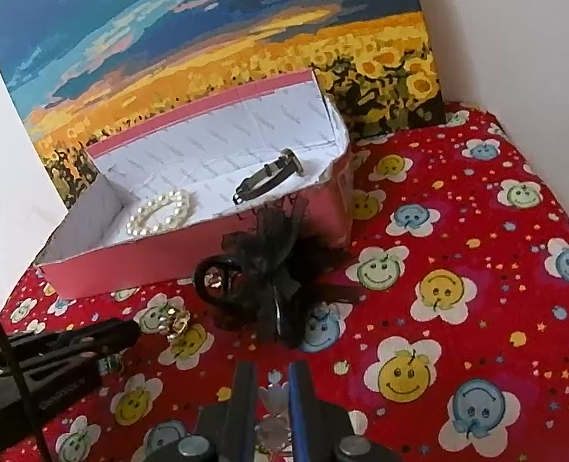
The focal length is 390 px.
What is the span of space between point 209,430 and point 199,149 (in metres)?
0.366

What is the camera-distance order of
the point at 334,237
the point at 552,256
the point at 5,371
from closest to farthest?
the point at 5,371 < the point at 552,256 < the point at 334,237

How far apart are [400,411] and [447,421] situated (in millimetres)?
24

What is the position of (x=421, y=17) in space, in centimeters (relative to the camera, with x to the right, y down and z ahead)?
(13.3, -21.1, 31.9)

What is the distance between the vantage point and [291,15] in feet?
1.111

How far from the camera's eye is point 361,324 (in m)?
0.211

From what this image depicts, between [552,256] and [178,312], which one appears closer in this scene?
[552,256]

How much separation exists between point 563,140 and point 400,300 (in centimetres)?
37.7

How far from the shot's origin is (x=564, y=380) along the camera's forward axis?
13.9cm

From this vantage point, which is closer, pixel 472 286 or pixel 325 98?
pixel 472 286

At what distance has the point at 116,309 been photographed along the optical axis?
294mm

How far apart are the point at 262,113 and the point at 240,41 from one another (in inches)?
3.17

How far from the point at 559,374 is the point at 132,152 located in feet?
1.443

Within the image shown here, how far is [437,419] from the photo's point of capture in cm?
15.2

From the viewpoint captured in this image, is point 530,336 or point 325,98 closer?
point 530,336

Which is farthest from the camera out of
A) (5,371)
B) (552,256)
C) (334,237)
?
(334,237)

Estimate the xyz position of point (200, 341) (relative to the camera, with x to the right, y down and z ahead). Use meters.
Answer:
(-0.055, 0.072, 0.240)

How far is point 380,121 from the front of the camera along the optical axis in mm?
384

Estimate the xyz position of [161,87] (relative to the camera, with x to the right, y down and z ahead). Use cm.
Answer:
(-13.3, -16.2, 39.2)

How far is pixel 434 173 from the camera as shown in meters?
0.302

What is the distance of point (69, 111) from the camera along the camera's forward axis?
16.36 inches

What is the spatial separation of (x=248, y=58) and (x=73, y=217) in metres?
0.251

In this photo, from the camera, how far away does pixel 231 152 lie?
16.29 inches
